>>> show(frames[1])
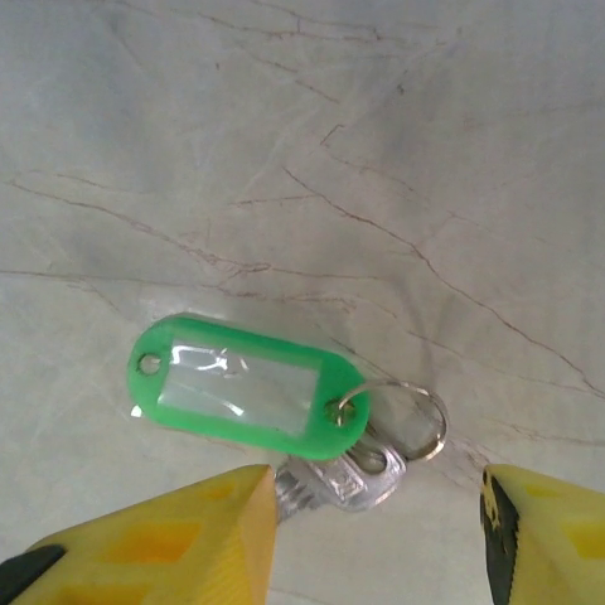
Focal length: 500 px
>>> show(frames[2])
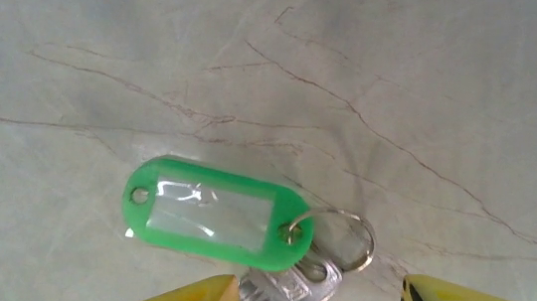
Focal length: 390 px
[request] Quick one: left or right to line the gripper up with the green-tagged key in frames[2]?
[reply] left
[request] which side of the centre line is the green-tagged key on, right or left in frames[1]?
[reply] left
